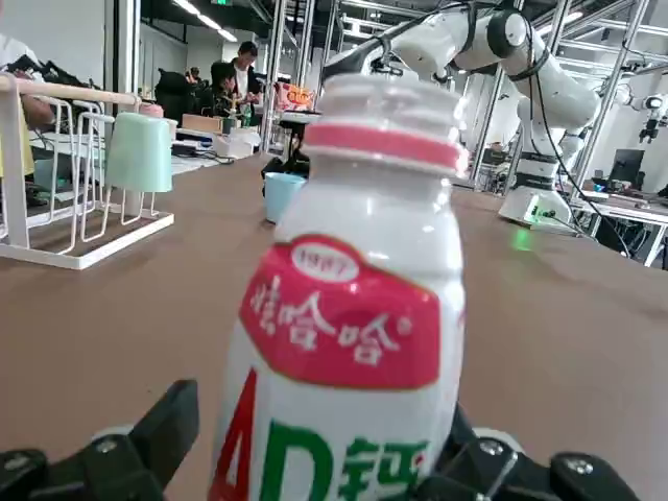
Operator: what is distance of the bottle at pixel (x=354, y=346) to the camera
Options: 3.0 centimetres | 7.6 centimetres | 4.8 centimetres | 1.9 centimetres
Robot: 7.6 centimetres
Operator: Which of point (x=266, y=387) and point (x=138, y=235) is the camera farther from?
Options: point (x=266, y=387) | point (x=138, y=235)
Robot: point (x=138, y=235)
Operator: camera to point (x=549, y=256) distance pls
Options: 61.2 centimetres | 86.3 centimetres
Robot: 86.3 centimetres
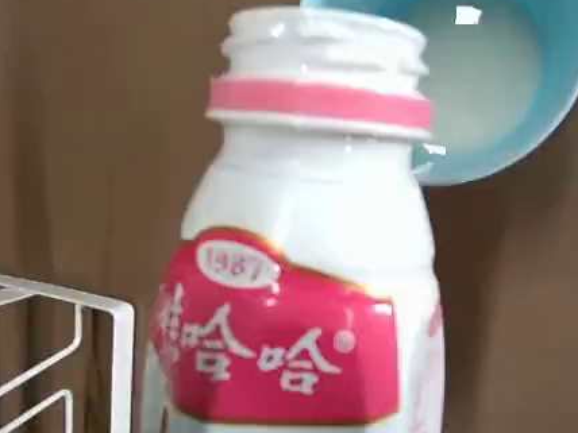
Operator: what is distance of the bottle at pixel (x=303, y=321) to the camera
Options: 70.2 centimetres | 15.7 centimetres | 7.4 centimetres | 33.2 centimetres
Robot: 7.4 centimetres
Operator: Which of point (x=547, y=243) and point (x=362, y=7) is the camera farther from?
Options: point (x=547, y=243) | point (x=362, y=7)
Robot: point (x=547, y=243)
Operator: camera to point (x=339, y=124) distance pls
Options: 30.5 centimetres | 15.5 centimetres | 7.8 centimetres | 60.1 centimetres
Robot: 7.8 centimetres
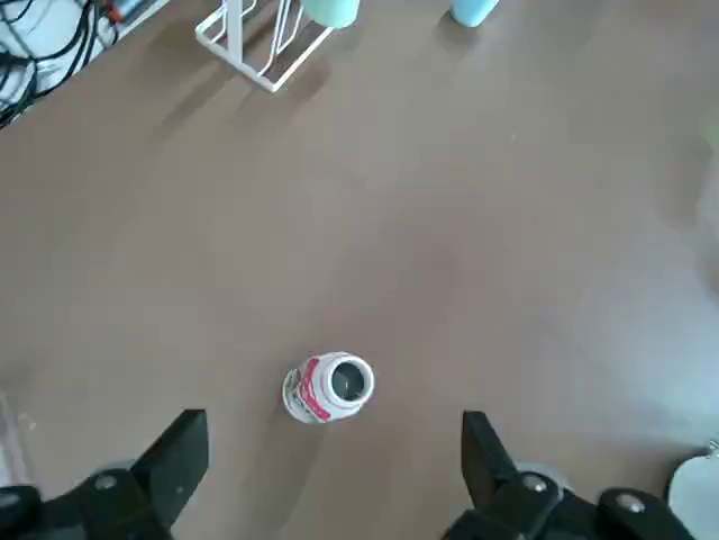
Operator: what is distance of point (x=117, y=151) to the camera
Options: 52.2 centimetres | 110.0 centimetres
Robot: 52.2 centimetres
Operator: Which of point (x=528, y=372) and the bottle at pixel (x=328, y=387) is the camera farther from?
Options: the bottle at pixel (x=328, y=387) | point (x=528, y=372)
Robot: point (x=528, y=372)
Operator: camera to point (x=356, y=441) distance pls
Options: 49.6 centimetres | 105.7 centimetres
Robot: 49.6 centimetres
